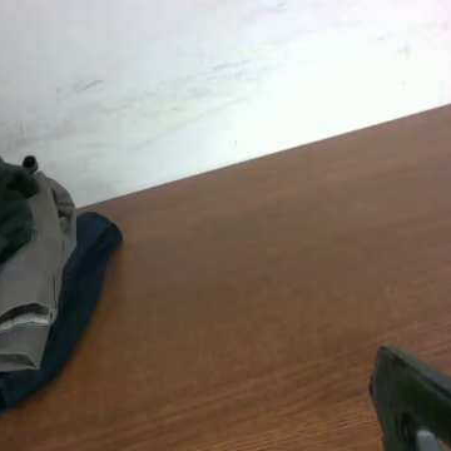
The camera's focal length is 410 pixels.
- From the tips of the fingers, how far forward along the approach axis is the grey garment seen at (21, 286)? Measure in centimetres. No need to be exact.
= 19
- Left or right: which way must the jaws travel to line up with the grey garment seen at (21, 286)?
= left
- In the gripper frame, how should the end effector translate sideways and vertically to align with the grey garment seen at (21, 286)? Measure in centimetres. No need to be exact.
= 12 to the left, 11 down
